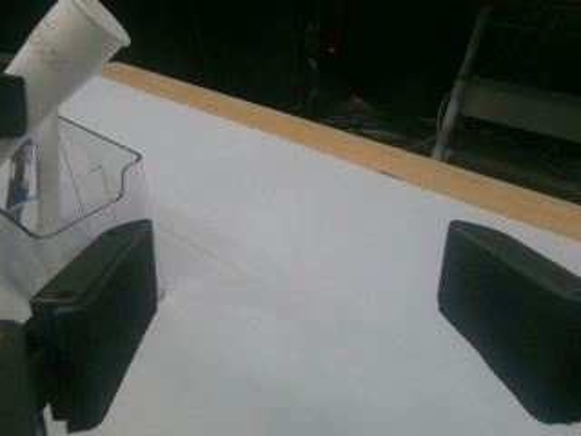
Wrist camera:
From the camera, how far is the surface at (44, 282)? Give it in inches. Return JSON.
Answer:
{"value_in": 7.1}
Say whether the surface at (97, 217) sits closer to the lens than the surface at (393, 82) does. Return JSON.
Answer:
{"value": true}
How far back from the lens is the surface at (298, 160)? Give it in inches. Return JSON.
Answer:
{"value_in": 15.8}
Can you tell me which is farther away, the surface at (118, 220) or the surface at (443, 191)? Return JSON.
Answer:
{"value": "surface at (443, 191)"}
